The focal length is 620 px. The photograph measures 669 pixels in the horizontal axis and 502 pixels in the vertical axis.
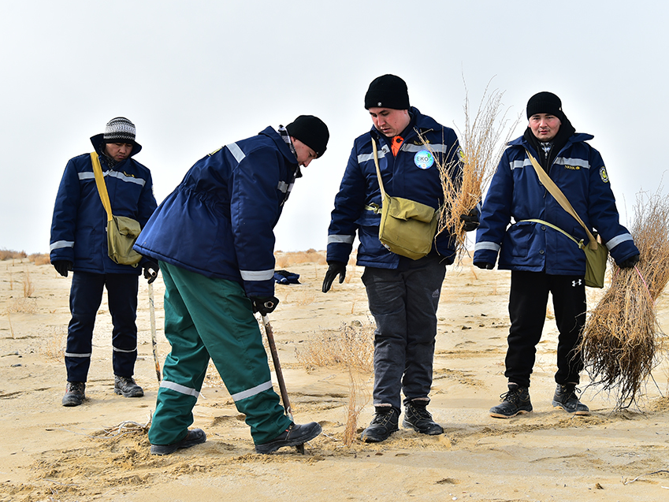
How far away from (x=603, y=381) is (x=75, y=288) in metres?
3.87

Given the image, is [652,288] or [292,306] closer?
[652,288]

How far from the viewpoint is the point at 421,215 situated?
355cm

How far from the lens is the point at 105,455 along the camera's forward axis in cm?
325

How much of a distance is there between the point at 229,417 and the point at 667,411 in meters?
2.84

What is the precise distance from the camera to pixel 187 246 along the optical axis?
3060 mm

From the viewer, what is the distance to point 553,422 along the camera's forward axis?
3821 millimetres

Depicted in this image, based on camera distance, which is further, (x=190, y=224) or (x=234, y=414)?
(x=234, y=414)

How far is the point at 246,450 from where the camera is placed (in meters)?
3.26

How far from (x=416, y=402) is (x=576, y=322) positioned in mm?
1255

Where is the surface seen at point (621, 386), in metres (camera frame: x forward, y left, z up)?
(4.23, -1.94, -0.92)

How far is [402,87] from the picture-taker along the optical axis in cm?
367

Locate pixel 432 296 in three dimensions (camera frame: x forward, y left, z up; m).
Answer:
(3.69, -0.59, -0.27)

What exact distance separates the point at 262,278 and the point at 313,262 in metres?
22.4

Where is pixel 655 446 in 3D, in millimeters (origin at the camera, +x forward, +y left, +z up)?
(3241, -1668, -1014)

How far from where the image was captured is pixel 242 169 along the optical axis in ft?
10.1

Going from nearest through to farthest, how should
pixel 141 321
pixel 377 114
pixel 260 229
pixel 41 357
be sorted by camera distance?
pixel 260 229 < pixel 377 114 < pixel 41 357 < pixel 141 321

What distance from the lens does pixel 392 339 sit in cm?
365

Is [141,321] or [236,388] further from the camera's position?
[141,321]

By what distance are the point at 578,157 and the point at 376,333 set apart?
1799mm

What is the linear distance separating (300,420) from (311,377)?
1.51m

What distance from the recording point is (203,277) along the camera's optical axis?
311 centimetres

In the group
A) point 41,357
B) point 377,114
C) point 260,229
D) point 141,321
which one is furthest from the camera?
point 141,321
